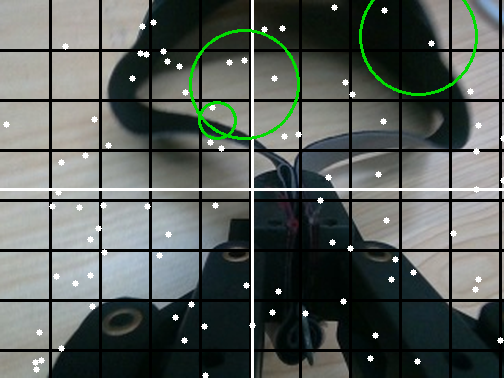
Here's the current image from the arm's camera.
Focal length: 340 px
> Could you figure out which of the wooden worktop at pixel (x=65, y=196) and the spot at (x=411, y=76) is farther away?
the spot at (x=411, y=76)
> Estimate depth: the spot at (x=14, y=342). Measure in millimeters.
117 mm
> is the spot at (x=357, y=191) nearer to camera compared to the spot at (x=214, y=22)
yes
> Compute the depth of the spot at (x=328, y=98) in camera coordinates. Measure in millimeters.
180 mm
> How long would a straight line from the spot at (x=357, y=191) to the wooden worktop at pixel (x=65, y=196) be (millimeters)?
127 mm
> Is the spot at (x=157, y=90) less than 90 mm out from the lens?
no
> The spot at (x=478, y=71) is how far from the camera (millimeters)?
190 mm
